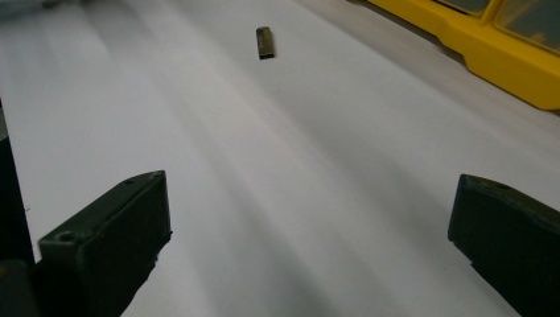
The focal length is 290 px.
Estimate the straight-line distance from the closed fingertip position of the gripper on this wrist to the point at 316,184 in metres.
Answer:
0.06

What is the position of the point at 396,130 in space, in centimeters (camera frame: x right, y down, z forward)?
(7.3, -1.8, 17.9)

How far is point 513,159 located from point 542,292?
123 mm

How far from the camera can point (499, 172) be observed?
0.16m

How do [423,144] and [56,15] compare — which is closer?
[423,144]

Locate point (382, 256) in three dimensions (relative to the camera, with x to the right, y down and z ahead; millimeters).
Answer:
(50, 48, 140)

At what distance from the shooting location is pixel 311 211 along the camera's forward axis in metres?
0.16

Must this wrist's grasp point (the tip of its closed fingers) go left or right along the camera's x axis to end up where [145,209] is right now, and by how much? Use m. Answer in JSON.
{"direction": "left", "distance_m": 0.045}

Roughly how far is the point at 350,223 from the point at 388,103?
89 mm

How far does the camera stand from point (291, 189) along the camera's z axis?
0.540ft

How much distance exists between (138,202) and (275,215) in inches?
3.65

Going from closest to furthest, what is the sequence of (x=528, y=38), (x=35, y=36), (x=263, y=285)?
1. (x=263, y=285)
2. (x=528, y=38)
3. (x=35, y=36)

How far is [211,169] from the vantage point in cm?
17.7

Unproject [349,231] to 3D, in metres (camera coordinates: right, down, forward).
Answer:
(0.036, 0.038, 0.148)

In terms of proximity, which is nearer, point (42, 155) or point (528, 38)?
point (528, 38)

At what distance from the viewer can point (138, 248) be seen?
2.85 inches

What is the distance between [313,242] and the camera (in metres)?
0.15

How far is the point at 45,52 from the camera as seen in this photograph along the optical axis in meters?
0.26

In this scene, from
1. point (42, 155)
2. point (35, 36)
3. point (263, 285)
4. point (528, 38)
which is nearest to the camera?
point (263, 285)

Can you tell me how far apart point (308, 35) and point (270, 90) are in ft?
0.22

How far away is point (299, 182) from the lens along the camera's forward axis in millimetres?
167

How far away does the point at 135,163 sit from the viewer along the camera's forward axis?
18.6cm

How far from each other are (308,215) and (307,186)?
17 mm

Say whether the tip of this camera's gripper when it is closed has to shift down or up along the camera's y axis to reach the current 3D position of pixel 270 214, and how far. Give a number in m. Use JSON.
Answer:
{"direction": "down", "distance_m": 0.024}

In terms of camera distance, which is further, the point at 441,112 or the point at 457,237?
the point at 441,112

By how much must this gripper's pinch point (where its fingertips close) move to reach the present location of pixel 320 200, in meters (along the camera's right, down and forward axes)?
(0.014, 0.017, 0.047)

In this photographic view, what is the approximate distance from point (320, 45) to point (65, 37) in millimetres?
245
